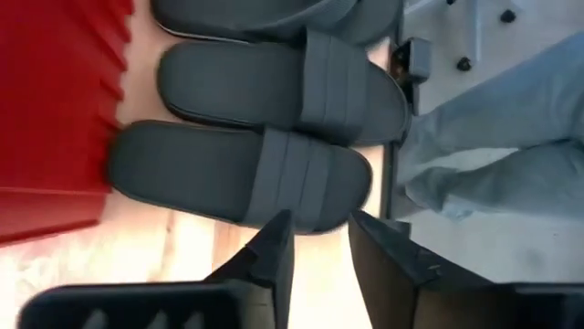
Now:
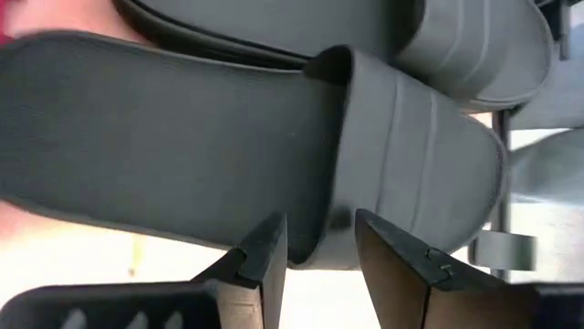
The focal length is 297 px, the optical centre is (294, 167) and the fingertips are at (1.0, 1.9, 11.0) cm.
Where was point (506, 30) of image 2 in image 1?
[370, 100]
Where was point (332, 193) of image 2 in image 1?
[252, 192]
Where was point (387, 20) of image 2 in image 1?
[294, 100]
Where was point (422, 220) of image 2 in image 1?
[307, 204]
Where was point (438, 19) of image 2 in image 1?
[312, 103]
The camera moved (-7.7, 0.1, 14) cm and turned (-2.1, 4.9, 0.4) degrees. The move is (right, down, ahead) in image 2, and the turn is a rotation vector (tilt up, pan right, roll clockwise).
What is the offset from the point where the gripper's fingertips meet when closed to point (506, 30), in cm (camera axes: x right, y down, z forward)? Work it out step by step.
Same point in image 1: (370, 100)
Lens distortion: small
Corrected for the turn = (370, 100) rotated by (2.1, -4.9, -0.4) degrees = (344, 89)
Parallax in x = 344 − 506 = -162 px
Pixels from centre = 344 − 294 = 50 px
Depth = (focal length × move right − pixels from centre × move ahead) ÷ parallax = (297 × (-7.7) − 50 × 14) ÷ (-162) = (-2286.9 − 700) ÷ (-162) = -2986.9 ÷ (-162) = 18.4 cm
Right of the camera ≈ 13.3 cm
Down from the camera ≈ -8.7 cm
From the fingertips = (right, down, depth) − fingertips = (13.3, -8.7, 18.4) − (1.0, 1.9, 11.0) = (12.3, -10.6, 7.4) cm
If I closed now, would that point be between the fingertips? no
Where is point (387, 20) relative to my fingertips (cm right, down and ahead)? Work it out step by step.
Same point in image 1: (294, 100)
Lens distortion: small
Corrected for the turn = (294, 100) rotated by (2.1, -4.9, -0.4) degrees = (268, 88)
Parallax in x = 268 − 387 = -119 px
Pixels from centre = 268 − 294 = -26 px
Depth = (focal length × move right − pixels from centre × move ahead) ÷ parallax = (297 × (-7.7) − (-26) × 14) ÷ (-119) = (-2286.9 − (-364)) ÷ (-119) = -1922.9 ÷ (-119) = 16.2 cm
Right of the camera = (x − centre x) × depth ÷ focal length = (387 − 294) × 16.2 ÷ 297 = 5.1 cm
Down from the camera = (y − centre y) × depth ÷ focal length = (20 − 167) × 16.2 ÷ 297 = -8.0 cm
From the fingertips = (right, down, depth) − fingertips = (5.1, -8.0, 16.2) − (1.0, 1.9, 11.0) = (4.1, -9.9, 5.2) cm
If I closed now, would that point be between the fingertips? no
